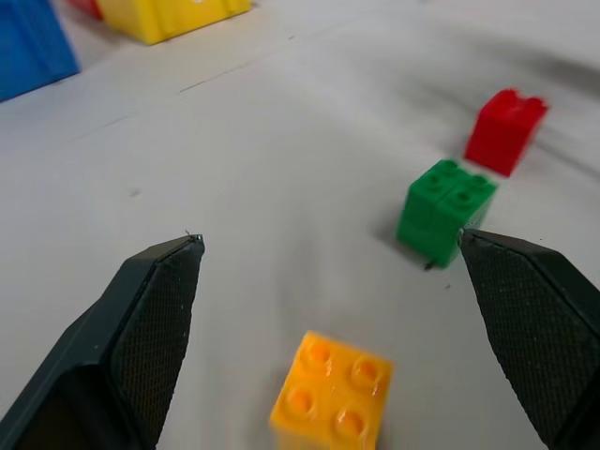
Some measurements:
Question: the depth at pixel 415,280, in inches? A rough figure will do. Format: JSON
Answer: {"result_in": 7}

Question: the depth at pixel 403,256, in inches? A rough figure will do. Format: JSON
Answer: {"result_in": 7}

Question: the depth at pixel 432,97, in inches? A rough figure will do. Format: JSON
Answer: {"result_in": 11}

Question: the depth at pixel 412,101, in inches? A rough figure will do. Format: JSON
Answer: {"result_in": 11}

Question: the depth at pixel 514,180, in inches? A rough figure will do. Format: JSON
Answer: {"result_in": 9}

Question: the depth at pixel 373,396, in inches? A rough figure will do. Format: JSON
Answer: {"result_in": 4}

